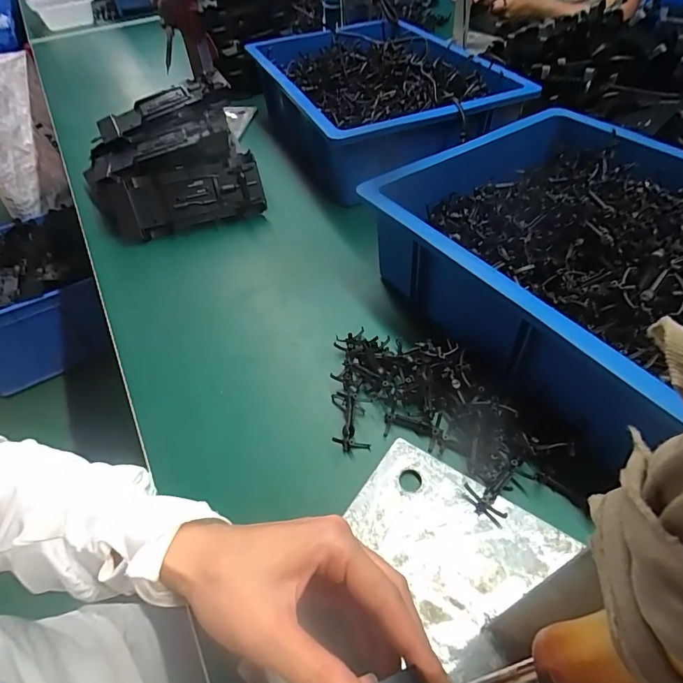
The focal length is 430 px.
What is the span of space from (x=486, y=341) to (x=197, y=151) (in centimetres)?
45.8

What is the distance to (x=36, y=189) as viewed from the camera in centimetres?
179.4

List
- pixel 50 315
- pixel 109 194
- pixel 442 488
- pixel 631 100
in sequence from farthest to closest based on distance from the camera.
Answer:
pixel 50 315, pixel 631 100, pixel 109 194, pixel 442 488

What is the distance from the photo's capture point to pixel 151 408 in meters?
0.407

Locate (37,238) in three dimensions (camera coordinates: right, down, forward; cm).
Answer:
(-104.5, -35.4, 147.8)

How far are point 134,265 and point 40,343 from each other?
3.552ft

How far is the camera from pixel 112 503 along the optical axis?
10.77 inches

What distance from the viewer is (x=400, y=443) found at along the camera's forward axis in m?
0.364

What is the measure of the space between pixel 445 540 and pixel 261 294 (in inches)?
12.90

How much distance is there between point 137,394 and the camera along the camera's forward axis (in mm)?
420

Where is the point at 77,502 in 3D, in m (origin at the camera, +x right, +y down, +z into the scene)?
(-0.169, 0.103, 0.275)

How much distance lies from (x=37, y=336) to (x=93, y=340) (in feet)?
0.510

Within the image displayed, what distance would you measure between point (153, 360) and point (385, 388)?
245mm

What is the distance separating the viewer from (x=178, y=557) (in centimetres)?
23.6

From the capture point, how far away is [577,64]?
70.5 cm

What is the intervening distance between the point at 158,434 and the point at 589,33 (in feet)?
2.898

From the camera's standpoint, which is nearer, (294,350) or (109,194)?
(294,350)

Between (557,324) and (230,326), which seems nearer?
(557,324)

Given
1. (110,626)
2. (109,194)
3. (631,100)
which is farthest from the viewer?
(631,100)

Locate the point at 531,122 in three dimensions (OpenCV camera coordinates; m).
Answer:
(0.226, -0.261, 0.514)

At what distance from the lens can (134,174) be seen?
586 millimetres

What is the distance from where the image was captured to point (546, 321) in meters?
0.307
